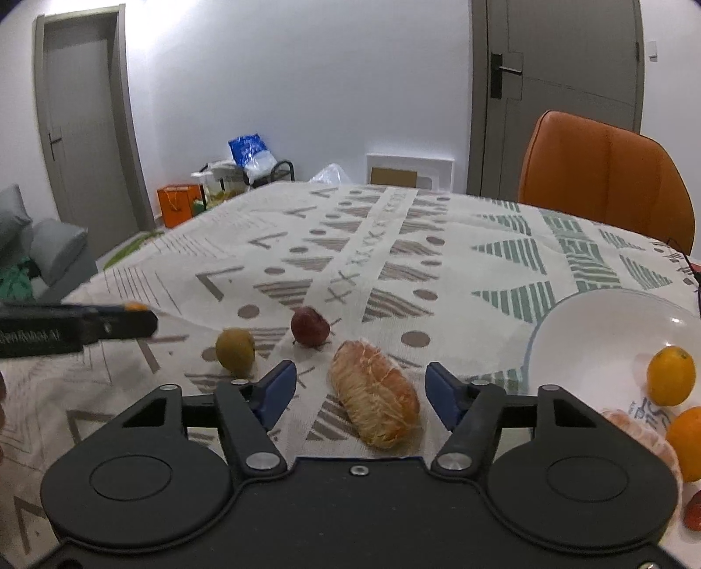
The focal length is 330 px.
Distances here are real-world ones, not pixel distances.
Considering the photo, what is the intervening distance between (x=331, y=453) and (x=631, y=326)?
207 mm

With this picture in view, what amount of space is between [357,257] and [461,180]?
4.683 ft

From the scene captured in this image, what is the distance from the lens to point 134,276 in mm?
285

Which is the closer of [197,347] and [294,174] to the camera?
[197,347]

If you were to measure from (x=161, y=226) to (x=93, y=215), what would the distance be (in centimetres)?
63.7

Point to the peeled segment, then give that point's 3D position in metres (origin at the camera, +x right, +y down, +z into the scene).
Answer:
[375, 405], at (0.007, 0.056, 0.150)

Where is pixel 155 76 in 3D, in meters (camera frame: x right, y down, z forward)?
(-1.537, -1.598, 1.701)

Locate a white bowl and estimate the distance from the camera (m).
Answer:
(583, 322), 0.167 m

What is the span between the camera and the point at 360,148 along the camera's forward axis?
63.56 inches

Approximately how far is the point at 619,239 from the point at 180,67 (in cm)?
251.0

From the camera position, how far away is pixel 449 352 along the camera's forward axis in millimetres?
192

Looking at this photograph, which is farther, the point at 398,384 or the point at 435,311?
the point at 435,311

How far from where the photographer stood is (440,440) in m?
0.144

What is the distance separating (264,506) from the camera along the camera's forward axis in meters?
0.044

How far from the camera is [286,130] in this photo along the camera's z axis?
1.688m

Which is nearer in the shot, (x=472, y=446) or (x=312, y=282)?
(x=472, y=446)

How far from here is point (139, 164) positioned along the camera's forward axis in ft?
6.577

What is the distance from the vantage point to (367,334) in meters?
0.212

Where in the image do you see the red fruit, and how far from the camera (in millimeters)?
(310, 326), 198 millimeters

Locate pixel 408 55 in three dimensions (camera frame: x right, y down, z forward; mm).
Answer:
(235, -1119, 1262)
